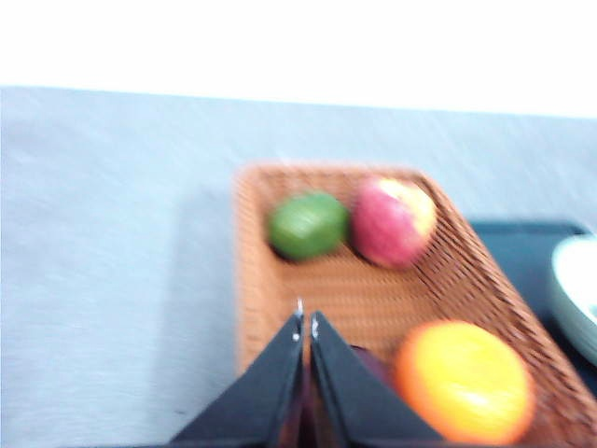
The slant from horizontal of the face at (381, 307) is 1°.
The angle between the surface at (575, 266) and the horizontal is 52°.
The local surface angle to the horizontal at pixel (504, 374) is 5°.
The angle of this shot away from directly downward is 52°.
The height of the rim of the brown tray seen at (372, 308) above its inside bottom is 5.4 centimeters.
